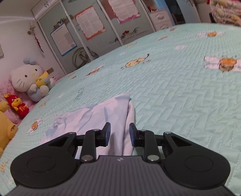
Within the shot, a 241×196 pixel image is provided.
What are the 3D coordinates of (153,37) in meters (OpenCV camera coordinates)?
(0.259, -0.493, 0.789)

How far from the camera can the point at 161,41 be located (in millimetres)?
581

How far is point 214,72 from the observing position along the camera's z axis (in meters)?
0.18

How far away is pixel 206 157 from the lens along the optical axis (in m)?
0.05

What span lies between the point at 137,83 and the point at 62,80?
1.25m

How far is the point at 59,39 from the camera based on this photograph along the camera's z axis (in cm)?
185.2

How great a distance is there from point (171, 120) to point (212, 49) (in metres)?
0.32

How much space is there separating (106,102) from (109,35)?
2018 mm

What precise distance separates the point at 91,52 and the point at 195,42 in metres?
2.04

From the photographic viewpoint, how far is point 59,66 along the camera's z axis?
213.5 centimetres

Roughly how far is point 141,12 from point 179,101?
213.6 centimetres

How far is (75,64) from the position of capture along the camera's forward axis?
215.7 centimetres

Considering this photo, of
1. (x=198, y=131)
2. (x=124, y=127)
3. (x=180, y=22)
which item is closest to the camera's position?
(x=198, y=131)

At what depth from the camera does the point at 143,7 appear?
1.53m

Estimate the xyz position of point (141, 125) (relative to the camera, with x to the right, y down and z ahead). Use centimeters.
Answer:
(3.2, 4.2, 17.6)

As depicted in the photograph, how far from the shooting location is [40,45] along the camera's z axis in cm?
164.4

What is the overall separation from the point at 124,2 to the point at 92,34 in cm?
86.7

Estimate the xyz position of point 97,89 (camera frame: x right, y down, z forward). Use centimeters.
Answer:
(-8.5, -3.3, 39.7)

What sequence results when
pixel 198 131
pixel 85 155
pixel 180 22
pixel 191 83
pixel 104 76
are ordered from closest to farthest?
pixel 85 155, pixel 198 131, pixel 191 83, pixel 104 76, pixel 180 22

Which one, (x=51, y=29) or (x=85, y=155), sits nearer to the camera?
(x=85, y=155)

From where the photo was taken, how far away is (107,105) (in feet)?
0.81

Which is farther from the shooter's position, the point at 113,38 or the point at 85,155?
the point at 113,38

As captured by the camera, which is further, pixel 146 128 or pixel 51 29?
pixel 51 29
